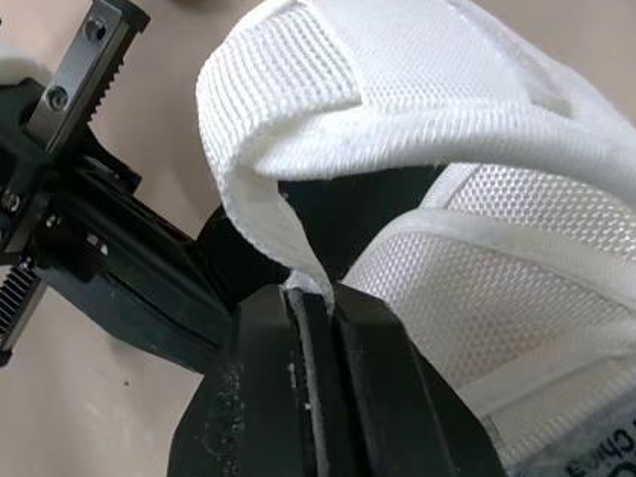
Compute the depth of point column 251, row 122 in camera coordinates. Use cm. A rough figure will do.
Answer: 7 centimeters
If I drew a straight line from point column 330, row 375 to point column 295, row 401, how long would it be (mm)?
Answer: 8 millimeters
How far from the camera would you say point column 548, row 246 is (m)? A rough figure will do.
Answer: 0.11 meters
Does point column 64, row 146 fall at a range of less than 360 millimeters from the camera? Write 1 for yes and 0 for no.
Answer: 1
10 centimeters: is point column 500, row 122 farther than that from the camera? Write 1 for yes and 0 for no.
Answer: 0
